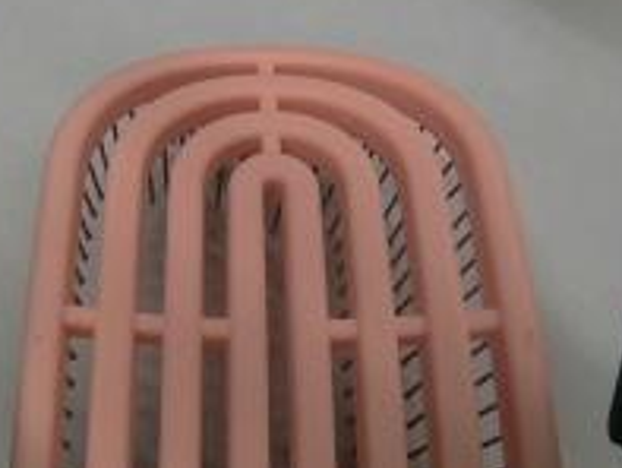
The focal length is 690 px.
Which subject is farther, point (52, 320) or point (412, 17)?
point (412, 17)

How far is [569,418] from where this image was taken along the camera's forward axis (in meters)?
0.14

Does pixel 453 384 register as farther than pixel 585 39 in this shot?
No

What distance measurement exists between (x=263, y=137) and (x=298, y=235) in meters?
0.02

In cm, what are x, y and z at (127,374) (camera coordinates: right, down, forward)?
(-2.6, 2.0, 9.3)

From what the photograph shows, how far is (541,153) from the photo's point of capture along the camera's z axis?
16.1 centimetres

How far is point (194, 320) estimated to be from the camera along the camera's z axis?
98mm

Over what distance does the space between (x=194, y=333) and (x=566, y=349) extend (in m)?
0.08

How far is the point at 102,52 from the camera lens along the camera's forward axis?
0.522 feet

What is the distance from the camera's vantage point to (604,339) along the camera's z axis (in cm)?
14.3

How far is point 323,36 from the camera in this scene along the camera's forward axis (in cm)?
16.9

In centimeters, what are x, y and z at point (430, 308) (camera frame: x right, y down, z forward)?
(1.7, 1.1, 10.3)

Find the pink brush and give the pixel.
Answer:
[276, 365]

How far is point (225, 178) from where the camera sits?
11.9 cm

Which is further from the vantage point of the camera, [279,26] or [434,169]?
[279,26]

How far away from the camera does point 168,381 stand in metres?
0.09
